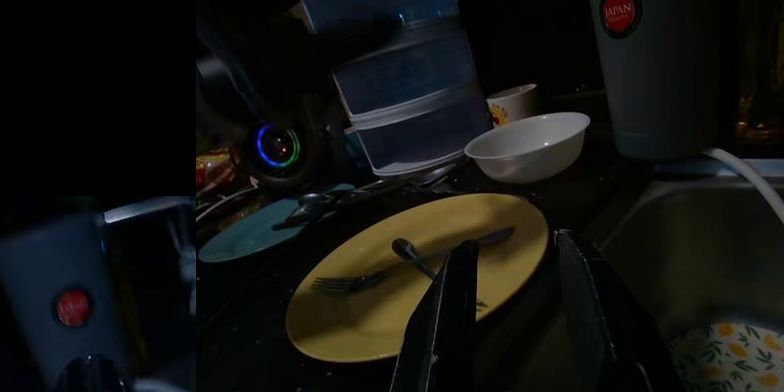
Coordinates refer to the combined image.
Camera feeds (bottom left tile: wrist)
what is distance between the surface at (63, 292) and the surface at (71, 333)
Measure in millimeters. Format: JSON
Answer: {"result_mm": 56}
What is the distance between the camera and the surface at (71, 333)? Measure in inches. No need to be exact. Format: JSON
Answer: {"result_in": 16}
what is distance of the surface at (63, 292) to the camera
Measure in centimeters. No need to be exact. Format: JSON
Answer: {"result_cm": 40}
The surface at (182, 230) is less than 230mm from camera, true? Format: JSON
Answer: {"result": false}
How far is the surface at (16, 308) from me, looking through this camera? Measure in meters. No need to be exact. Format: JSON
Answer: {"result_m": 0.44}
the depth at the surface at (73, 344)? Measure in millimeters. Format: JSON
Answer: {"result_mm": 421}
